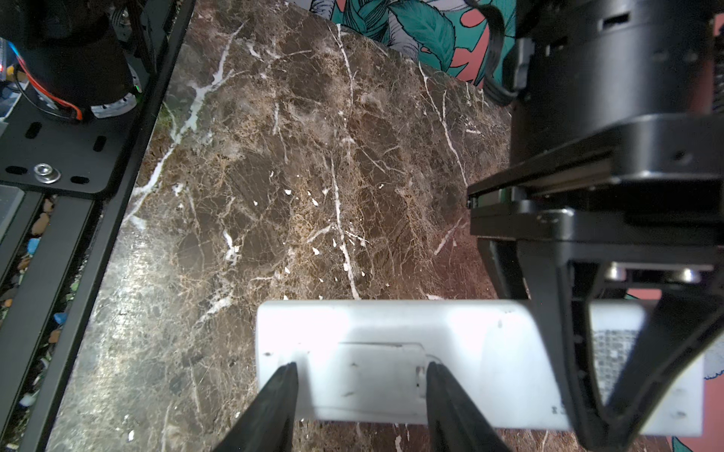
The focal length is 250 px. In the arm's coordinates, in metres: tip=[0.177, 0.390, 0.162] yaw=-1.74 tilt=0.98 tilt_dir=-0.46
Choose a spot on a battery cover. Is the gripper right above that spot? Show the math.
Battery cover: at (380, 371)
Going straight down, the gripper lands at: (346, 378)
Error right in the image ≈ 0.013 m
Error up in the image ≈ 0.002 m
Image right, in the arm's axes = (cos(yaw), sin(yaw)) = (cos(-1.74), sin(-1.74)) = (-0.168, -0.986)
Image up, in the arm's axes = (-sin(yaw), cos(yaw)) = (0.986, -0.168)
Move = error right × image right + error up × image up = 0.013 × (-0.168, -0.986) + 0.002 × (0.986, -0.168) = (0.000, -0.013) m
Goal = tip + move = (0.177, 0.390) + (0.000, -0.013) = (0.177, 0.377) m
Distance to move = √(0.000² + (-0.013)²) = 0.013 m
Lined up (within 0.02 m)? 0.013 < 0.02, so yes
